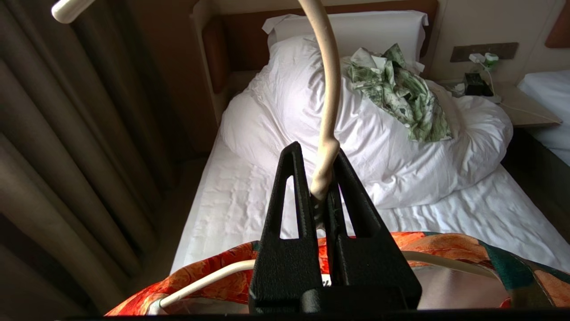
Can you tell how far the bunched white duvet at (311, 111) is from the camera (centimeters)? approximately 95.2 cm
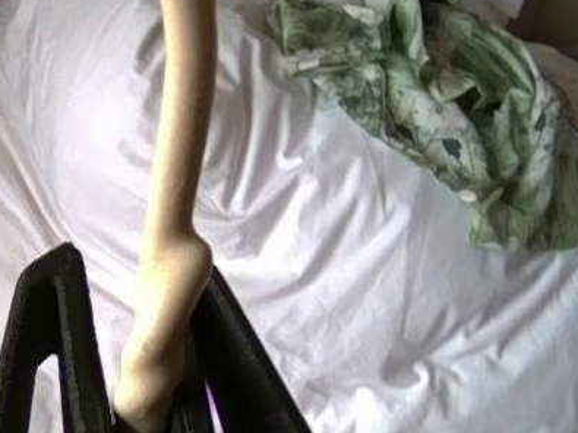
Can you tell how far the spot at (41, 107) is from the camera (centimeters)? approximately 104.2 cm
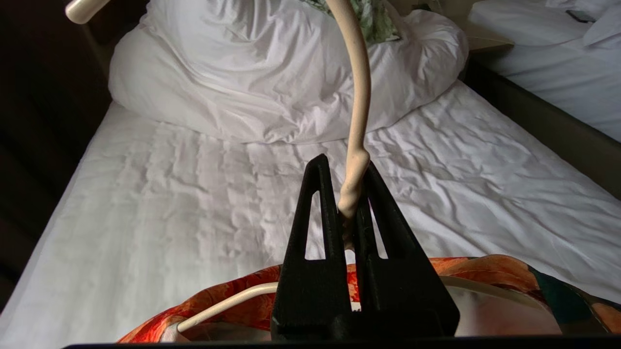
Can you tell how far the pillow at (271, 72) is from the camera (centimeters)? approximately 76.6 cm
